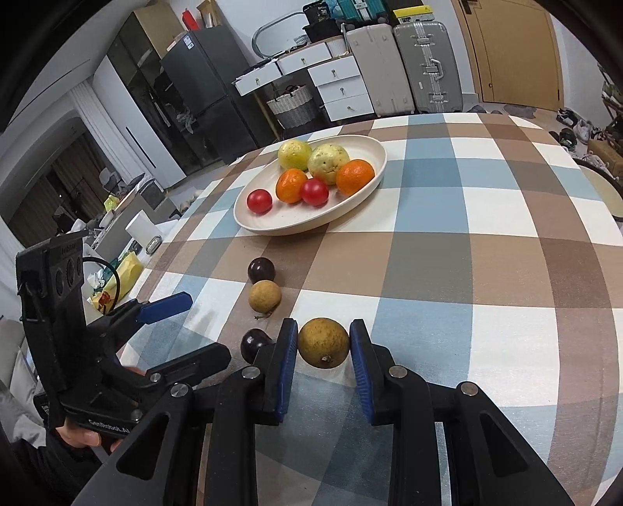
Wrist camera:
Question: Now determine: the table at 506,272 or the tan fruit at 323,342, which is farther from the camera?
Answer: The table.

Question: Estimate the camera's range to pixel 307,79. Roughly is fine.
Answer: Approx. 1526 millimetres.

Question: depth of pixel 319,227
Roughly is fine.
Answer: Approx. 236 millimetres.

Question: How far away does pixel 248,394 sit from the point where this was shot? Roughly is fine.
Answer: Approx. 69 millimetres.

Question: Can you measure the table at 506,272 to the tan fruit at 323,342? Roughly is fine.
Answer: Approx. 135 millimetres.

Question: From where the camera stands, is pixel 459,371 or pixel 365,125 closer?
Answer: Pixel 459,371.

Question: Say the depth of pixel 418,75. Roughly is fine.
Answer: Approx. 1043 millimetres.

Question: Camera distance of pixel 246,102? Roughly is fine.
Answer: Approx. 1633 millimetres.

